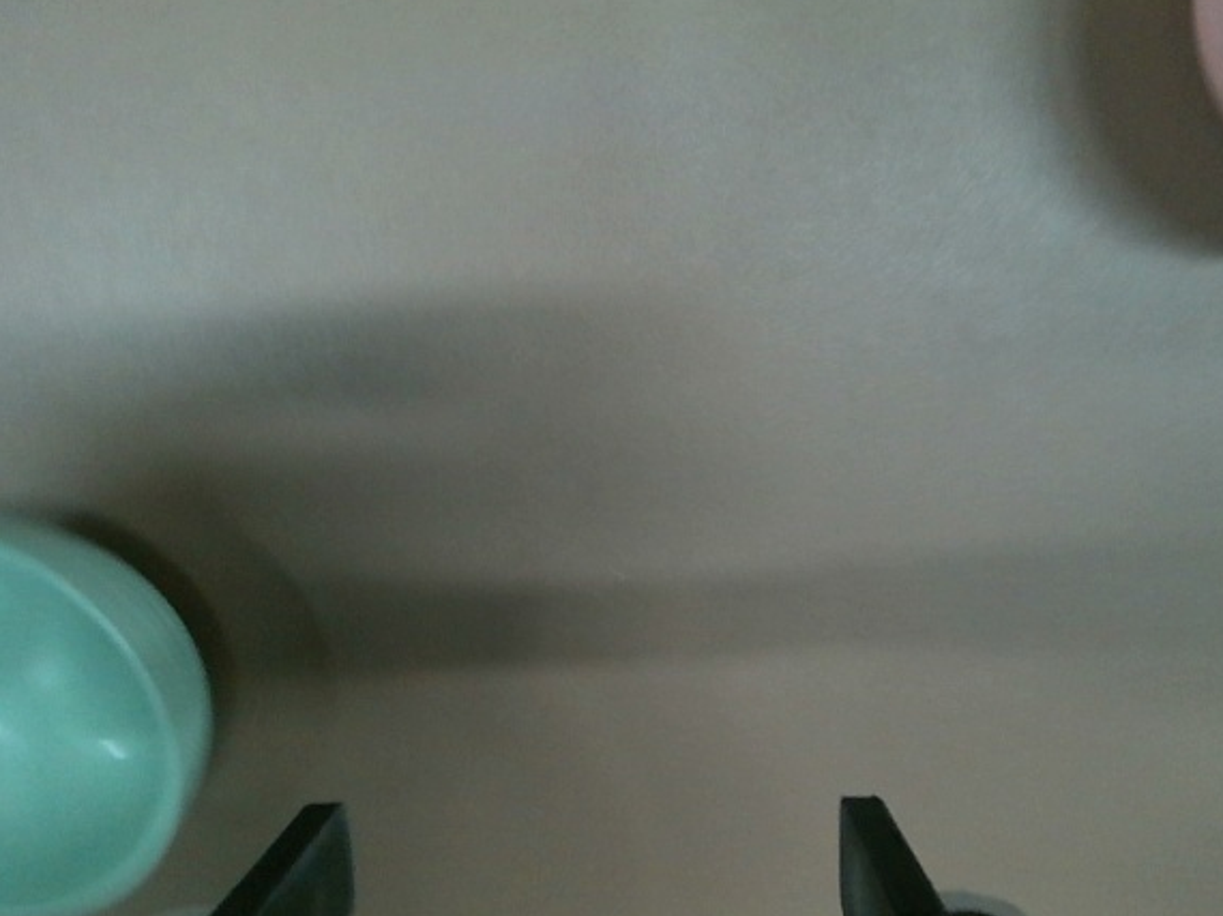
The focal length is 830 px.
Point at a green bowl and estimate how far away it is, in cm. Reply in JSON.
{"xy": [86, 719], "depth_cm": 28.5}
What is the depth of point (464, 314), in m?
0.26
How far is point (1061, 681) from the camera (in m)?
0.28
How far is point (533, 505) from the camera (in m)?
0.28
